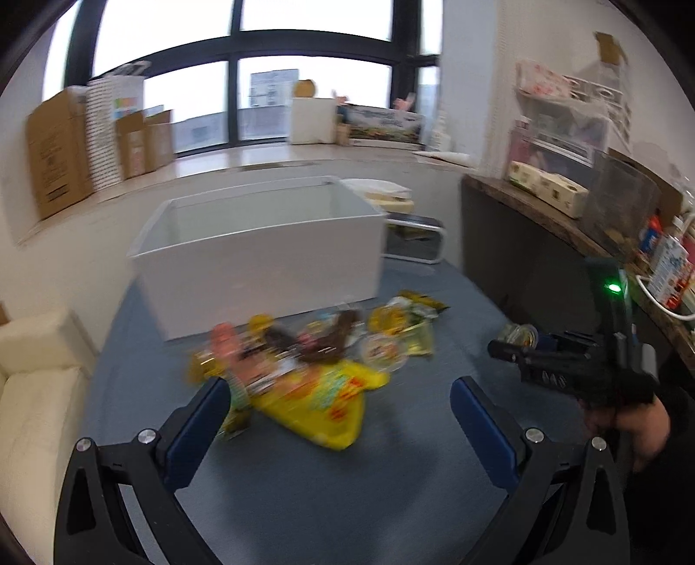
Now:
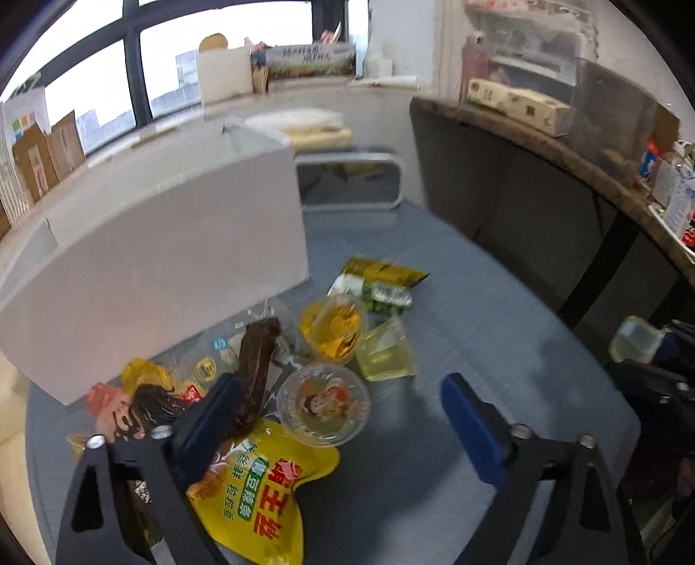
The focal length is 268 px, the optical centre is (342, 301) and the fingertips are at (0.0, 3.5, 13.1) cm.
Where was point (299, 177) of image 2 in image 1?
[385, 236]
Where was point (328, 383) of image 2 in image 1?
[386, 343]
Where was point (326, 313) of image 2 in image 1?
[388, 312]
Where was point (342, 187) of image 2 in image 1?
[400, 243]
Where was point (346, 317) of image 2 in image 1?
[399, 317]
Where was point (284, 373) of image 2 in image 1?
[359, 339]
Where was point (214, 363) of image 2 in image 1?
[322, 324]
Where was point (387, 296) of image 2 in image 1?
[423, 312]
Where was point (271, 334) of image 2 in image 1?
[353, 319]
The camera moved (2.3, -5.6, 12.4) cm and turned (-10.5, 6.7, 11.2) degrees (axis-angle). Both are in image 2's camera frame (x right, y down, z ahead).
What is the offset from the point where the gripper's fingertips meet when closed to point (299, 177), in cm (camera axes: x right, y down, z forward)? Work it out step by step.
Match in image 1: (385, 236)
Lens distortion: too large to triangulate
Depth by eye: about 27.4 cm
Right of the camera: about -4.8 cm
Down from the camera: about -13.9 cm
From the fingertips = (right, down, depth) - fingertips = (-4.8, -13.9, 27.4) - (0.0, 3.5, 13.1) = (-4.8, -17.4, 14.3) cm
Between the fingers? no
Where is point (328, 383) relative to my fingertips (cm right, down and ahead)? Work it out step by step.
Match in image 1: (386, 343)
Lens distortion: small
With the camera's turn undone = (386, 343) rotated by (10.5, -6.7, -11.2) degrees = (357, 287)
Parallax in y = 287 - 383 = -96 px
Pixels from centre = 287 - 301 = -14 px
Depth = (focal length * move down - pixels from centre * move ahead) / parallax = (268 * (-5.6) - (-14) * 12.4) / (-96) = (-1500.8 - (-173.6)) / (-96) = -1327.2 / (-96) = 13.8 cm
Right of the camera = (x - centre x) * depth / focal length = (328 - 342) * 13.8 / 268 = -0.7 cm
Down from the camera = (y - centre y) * depth / focal length = (383 - 301) * 13.8 / 268 = 4.2 cm
From the fingertips = (right, down, depth) - fingertips = (-0.7, 4.2, 13.8) - (0.0, 3.5, 13.1) = (-0.7, 0.7, 0.7) cm
Between the fingers? maybe
